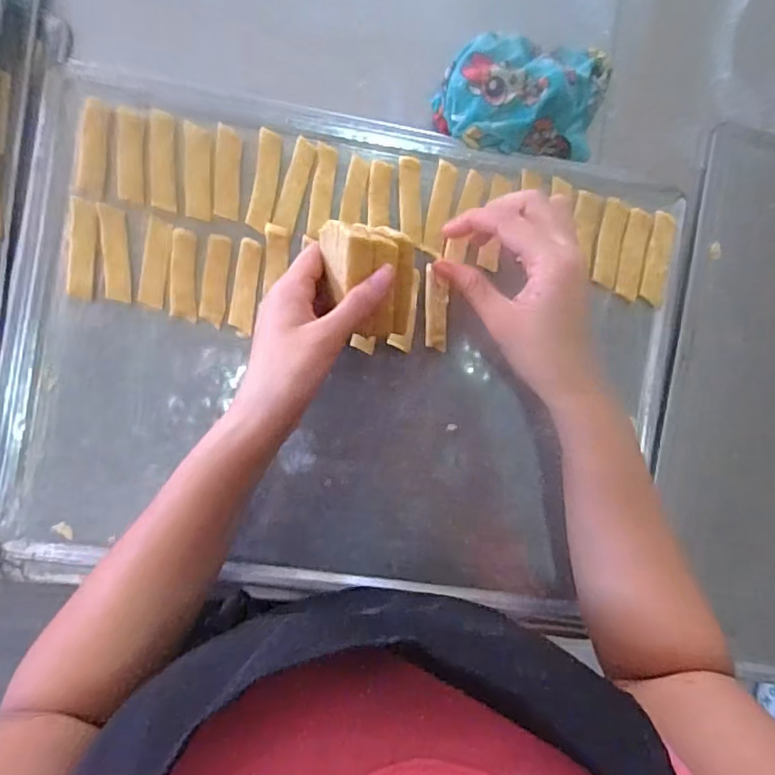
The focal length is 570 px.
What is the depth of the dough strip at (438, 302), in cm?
41.6
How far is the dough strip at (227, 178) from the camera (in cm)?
39.8
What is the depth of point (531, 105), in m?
0.392
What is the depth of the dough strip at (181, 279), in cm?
39.9
